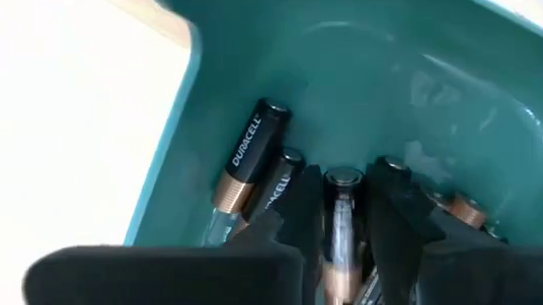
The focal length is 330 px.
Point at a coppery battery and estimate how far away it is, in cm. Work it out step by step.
Pixel: (259, 139)
Endpoints: (223, 211), (278, 103)
Size in the image = √((278 − 223)² + (211 − 103)²) = 121 px
Real size ≈ 5.0 cm
Distance from the camera = focal length × real size / size in the image = 330 × 5.0 / 121 = 13.6 cm
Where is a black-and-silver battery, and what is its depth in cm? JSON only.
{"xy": [342, 177], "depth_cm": 9.8}
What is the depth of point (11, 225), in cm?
16.5
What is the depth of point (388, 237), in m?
0.084
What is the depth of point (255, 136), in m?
0.124
